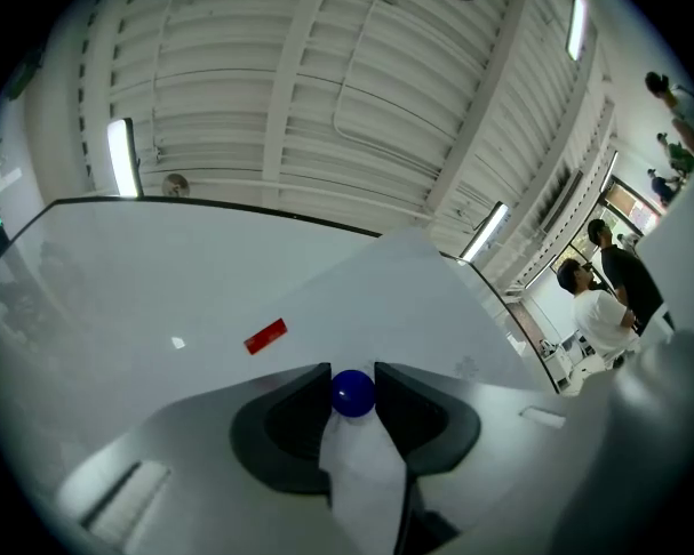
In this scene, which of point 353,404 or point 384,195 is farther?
point 384,195

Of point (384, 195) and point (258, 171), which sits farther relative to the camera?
point (384, 195)

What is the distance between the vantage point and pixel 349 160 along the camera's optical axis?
125.7 cm

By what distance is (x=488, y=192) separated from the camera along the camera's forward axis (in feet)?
5.209

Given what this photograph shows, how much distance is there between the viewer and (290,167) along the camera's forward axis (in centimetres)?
120.6

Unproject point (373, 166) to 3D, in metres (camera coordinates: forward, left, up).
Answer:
(1.319, -0.222, 0.959)

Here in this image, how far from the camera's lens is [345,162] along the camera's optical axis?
1266mm

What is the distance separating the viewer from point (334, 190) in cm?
141.4

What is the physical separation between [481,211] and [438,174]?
90.9 centimetres

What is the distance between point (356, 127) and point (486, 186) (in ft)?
5.304

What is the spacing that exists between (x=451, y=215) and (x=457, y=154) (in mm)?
703

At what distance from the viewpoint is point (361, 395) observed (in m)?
0.089

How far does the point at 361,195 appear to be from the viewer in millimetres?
1499

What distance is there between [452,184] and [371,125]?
2.984 feet

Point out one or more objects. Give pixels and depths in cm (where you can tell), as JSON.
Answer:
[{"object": "paper", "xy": [420, 297]}, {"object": "blue magnet", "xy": [351, 393], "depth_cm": 9.0}, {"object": "red magnet", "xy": [265, 336]}]

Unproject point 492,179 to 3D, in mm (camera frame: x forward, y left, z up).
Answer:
(1463, -1663, 1132)

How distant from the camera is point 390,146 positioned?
3.987 feet

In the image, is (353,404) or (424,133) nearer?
(353,404)
